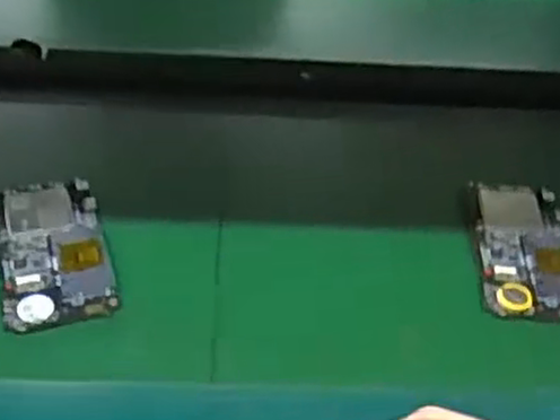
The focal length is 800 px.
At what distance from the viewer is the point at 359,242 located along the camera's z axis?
21.57 inches

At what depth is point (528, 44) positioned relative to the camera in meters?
1.011

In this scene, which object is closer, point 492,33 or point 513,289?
point 513,289

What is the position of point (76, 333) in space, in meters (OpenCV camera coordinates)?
(-0.118, 0.071, 0.461)

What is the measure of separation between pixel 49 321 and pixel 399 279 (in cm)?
22.0

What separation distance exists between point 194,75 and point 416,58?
40.9cm

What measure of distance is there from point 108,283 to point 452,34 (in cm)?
69.3

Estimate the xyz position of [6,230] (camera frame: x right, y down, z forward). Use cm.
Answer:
(-17.5, 1.3, 51.1)

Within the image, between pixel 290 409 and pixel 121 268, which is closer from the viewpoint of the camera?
pixel 290 409

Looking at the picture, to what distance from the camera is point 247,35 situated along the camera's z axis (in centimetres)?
108.7

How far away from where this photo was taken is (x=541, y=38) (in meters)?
1.004

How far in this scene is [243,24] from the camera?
3.535 ft

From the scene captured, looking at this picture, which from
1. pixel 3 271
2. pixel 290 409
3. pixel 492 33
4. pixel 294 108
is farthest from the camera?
pixel 492 33

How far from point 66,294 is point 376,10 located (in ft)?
2.272

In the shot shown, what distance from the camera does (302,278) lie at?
0.507 metres

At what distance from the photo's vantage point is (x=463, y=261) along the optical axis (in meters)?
0.540

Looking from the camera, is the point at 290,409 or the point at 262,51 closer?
the point at 290,409

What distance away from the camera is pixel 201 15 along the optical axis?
108.2cm

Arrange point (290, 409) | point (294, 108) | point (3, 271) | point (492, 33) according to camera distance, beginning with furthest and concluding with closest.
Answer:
point (492, 33) > point (294, 108) > point (3, 271) > point (290, 409)

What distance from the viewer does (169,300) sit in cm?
47.8

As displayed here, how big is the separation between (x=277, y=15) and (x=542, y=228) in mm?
625

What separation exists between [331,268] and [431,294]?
6.7 centimetres

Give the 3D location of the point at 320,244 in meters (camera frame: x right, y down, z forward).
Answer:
(0.027, 0.023, 0.537)
